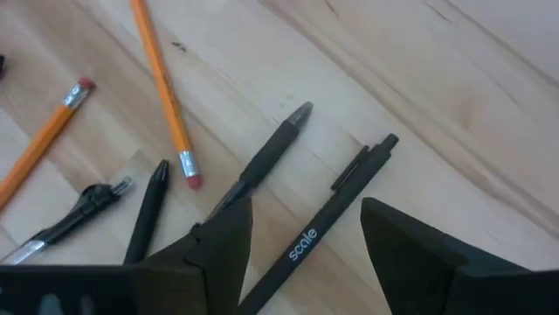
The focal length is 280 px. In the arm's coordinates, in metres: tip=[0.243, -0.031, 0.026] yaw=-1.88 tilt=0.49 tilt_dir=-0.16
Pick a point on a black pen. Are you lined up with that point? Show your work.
Black pen: pixel (324, 221)
Spot straight below the gripper: (307, 204)
Error right in the picture ≈ 0.009 m
Error up in the picture ≈ -0.009 m
Picture right, in the arm's axes = (cos(yaw), sin(yaw)) = (cos(-1.88), sin(-1.88)) = (-0.304, -0.953)
Picture up, in the arm's axes = (-sin(yaw), cos(yaw)) = (0.953, -0.304)
Move = error right × picture right + error up × picture up = 0.009 × (-0.304, -0.953) + (-0.009) × (0.953, -0.304) = (-0.011, -0.006) m
Target = tip + move = (0.243, -0.031) + (-0.011, -0.006) = (0.232, -0.037) m
Distance to move = √((-0.011)² + (-0.006)²) = 0.013 m
Lined up (within 0.02 m)? 0.013 < 0.02, so yes
